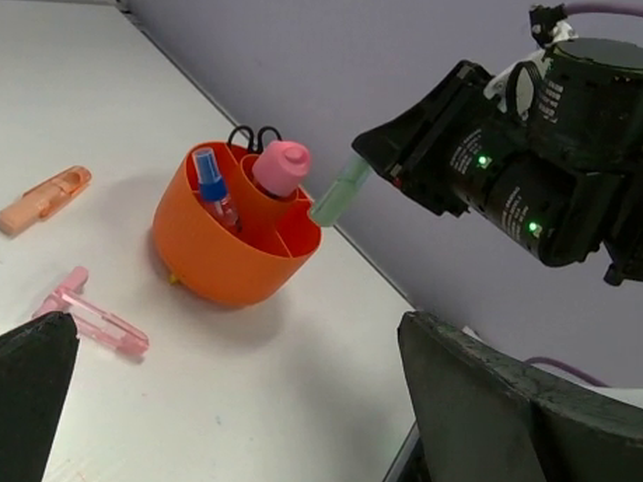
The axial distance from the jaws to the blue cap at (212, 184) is 25 centimeters.
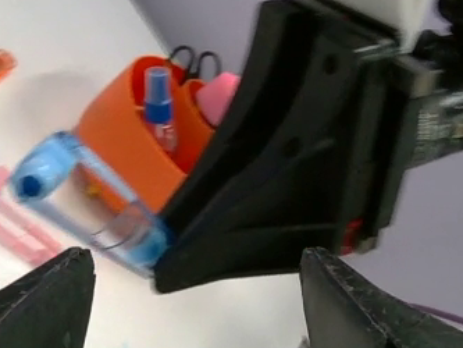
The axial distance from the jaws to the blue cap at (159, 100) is 24 centimeters.
